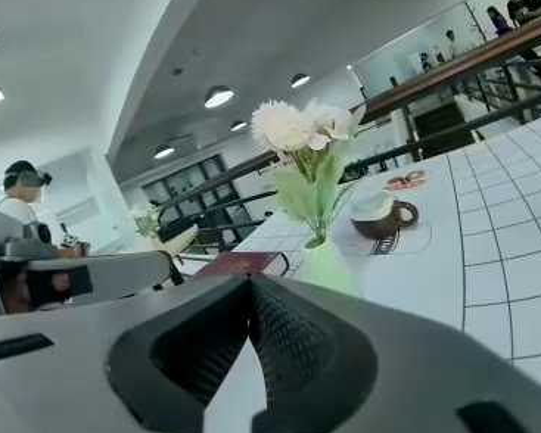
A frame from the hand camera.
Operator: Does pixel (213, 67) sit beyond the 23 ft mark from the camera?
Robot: no
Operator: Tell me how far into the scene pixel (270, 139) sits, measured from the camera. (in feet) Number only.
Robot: 0.7
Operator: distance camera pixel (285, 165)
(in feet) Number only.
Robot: 0.8
